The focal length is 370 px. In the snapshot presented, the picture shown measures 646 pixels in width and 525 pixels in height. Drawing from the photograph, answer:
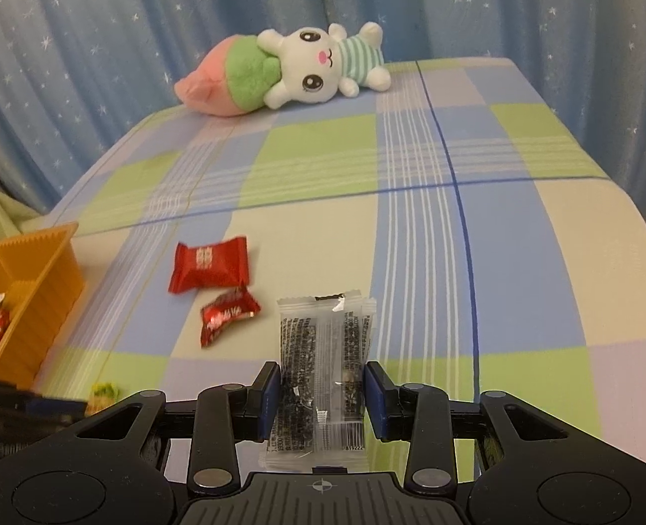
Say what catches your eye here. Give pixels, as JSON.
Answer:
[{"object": "clear sesame-bar packet", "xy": [323, 370]}]

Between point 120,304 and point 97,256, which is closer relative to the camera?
point 120,304

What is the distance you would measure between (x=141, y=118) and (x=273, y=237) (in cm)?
77.3

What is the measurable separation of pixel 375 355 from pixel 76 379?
26.3 cm

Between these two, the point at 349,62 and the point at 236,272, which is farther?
the point at 349,62

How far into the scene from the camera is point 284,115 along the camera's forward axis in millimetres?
528

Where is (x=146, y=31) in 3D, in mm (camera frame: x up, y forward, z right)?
(530, 658, -398)

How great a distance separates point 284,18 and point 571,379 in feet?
2.322

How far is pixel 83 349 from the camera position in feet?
0.965

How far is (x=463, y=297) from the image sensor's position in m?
0.239

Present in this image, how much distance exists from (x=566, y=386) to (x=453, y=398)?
0.233ft

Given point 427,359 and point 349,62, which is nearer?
point 427,359

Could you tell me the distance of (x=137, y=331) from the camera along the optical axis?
293 mm

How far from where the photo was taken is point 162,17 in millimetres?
645

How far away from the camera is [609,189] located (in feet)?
0.884

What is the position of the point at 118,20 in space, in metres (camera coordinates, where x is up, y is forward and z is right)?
(0.571, 0.637, -0.472)

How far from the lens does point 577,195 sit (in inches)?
10.85

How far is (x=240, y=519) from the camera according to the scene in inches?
1.78
